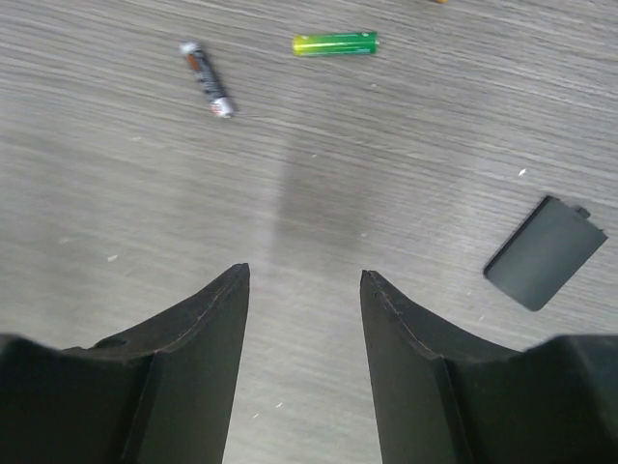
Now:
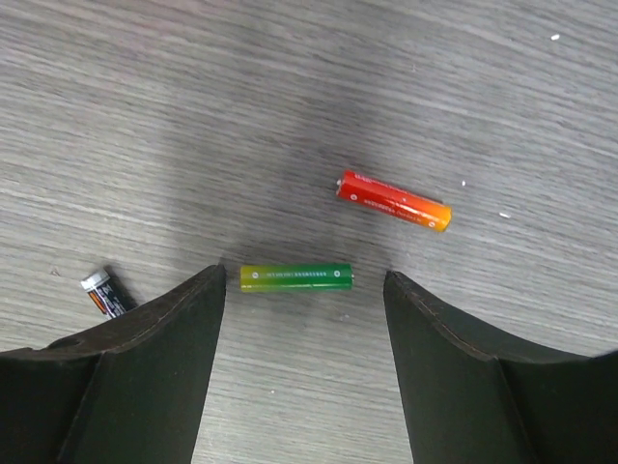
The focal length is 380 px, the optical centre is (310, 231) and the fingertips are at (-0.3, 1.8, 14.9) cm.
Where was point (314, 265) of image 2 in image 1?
[349, 32]
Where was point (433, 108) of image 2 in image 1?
out of view
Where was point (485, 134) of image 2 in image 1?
out of view
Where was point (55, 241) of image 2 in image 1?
[164, 26]
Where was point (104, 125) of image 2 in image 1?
out of view
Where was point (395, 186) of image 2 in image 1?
out of view
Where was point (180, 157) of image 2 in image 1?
out of view
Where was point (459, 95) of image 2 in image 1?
out of view
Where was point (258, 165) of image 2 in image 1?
out of view
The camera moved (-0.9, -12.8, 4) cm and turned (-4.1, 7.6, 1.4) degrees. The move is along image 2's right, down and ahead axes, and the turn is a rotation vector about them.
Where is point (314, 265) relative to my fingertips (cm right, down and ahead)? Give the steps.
Same point in image 1: (349, 32)
Lens distortion: small
With the camera's turn undone = (349, 32) rotated by (4.1, -7.6, -1.4) degrees = (294, -3)
Parallax in y = -3 - 265 = -268 px
Pixels from centre = -3 - 231 = -234 px
Depth = (focal length × move down - pixels from centre × move ahead) / parallax = (380 × (-12.8) - (-234) × 4) / (-268) = (-4864 - (-936)) / (-268) = -3928 / (-268) = 14.7 cm
Right of the camera = (x - centre x) × depth / focal length = (314 - 310) × 14.7 / 380 = 0.2 cm
Down from the camera = (y - centre y) × depth / focal length = (265 - 231) × 14.7 / 380 = 1.3 cm
Offset = (right, down, depth) - fingertips = (0.2, 1.3, 14.7) - (-0.3, 1.8, 14.9) = (0.5, -0.5, -0.2) cm
Would closing now pinch that exact spot? yes
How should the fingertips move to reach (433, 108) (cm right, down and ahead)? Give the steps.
Same point in image 1: out of view, so can't triangulate
Estimated depth ≈ 13.6 cm
Right of the camera = (x - centre x) × depth / focal length = (433 - 310) × 13.6 / 380 = 4.4 cm
Down from the camera = (y - centre y) × depth / focal length = (108 - 231) × 13.6 / 380 = -4.4 cm
Offset = (right, down, depth) - fingertips = (4.4, -4.4, 13.6) - (-0.3, 1.8, 14.9) = (4.7, -6.2, -1.3) cm
Would closing now pinch that exact spot? no
